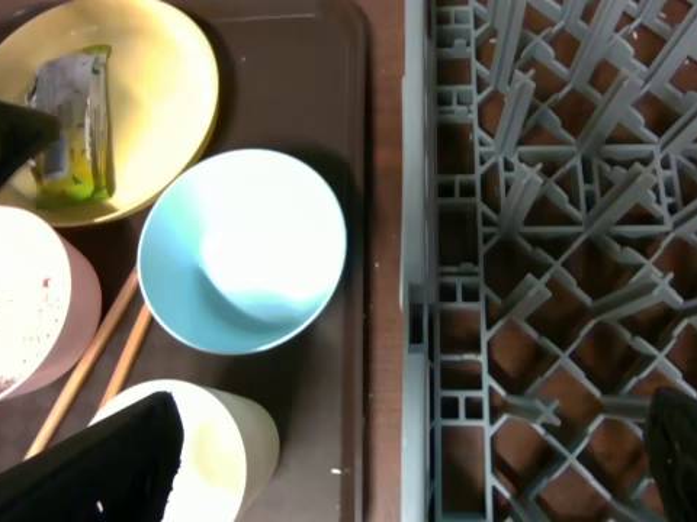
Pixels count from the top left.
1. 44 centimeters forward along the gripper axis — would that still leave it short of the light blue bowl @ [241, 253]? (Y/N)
N
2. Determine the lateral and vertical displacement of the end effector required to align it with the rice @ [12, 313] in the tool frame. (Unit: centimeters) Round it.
25 centimeters left, 8 centimeters down
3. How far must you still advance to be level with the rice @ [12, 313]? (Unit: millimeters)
183 millimeters
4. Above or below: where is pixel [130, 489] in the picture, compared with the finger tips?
below
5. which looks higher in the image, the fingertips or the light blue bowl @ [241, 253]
the light blue bowl @ [241, 253]
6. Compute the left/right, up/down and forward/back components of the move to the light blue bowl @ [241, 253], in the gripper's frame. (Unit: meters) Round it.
0.11 meters left, 0.05 meters down, 0.21 meters forward
